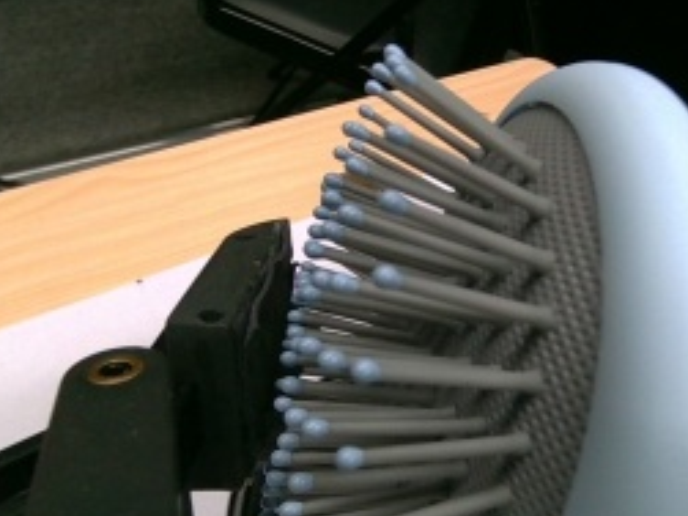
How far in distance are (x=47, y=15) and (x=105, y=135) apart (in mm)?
431

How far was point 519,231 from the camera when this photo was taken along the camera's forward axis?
77mm

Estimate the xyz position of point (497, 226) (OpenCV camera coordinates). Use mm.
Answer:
(21, -4, 80)

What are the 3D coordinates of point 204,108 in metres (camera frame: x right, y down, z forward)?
(-0.302, -0.326, 1.326)

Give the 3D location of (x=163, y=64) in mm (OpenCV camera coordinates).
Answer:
(-408, -440, 1390)

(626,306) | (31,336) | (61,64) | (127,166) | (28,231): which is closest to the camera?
(626,306)

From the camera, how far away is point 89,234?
1.095ft

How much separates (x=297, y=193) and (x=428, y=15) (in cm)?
65.8

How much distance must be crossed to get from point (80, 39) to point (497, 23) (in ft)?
3.067

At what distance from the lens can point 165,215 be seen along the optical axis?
0.350m

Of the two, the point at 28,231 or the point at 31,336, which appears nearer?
the point at 31,336

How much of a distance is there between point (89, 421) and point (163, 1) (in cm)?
166.4

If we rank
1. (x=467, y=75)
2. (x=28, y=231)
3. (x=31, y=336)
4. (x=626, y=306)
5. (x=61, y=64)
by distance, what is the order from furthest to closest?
(x=61, y=64) > (x=467, y=75) > (x=28, y=231) > (x=31, y=336) > (x=626, y=306)

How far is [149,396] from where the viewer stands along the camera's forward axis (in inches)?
2.77

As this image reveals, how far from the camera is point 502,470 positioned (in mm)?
69

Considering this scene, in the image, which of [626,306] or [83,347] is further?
[83,347]

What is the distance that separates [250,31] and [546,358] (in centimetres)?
87.2

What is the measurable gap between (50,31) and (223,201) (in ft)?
4.217

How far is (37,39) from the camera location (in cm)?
137.4

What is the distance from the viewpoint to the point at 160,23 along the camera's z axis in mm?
1482

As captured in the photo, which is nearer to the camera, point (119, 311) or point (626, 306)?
point (626, 306)

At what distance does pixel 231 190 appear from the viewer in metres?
0.370

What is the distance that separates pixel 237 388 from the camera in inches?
3.21
